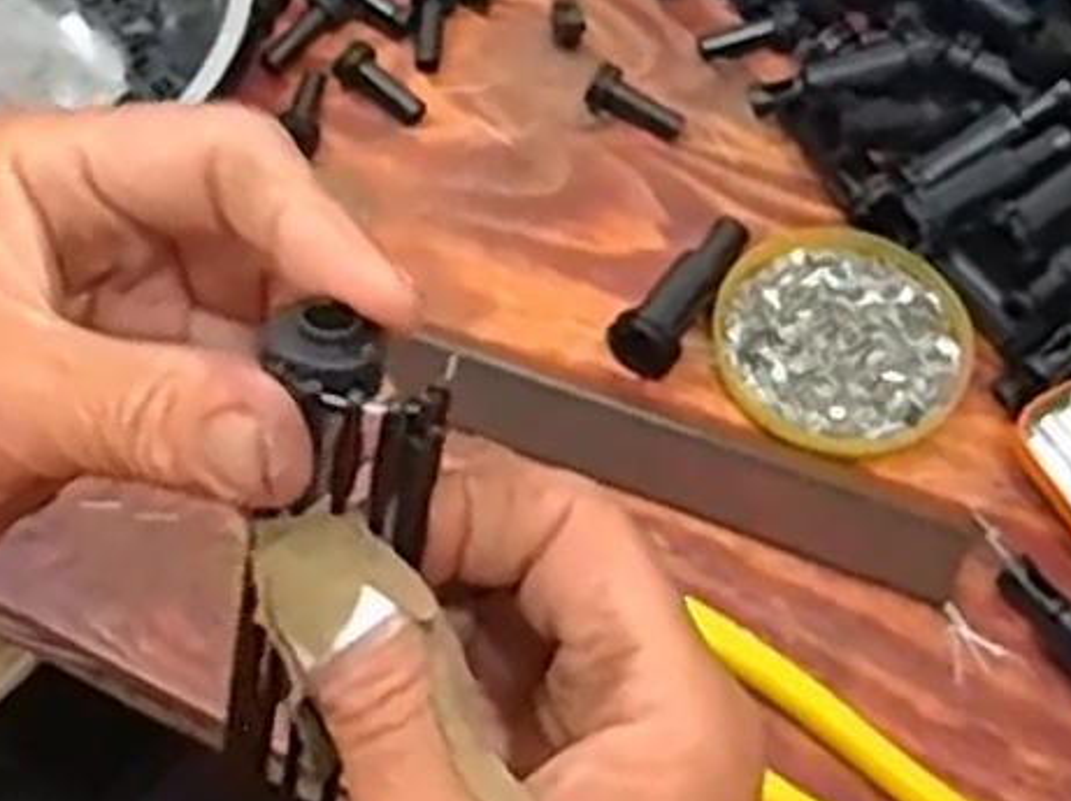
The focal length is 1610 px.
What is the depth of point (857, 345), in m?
0.54
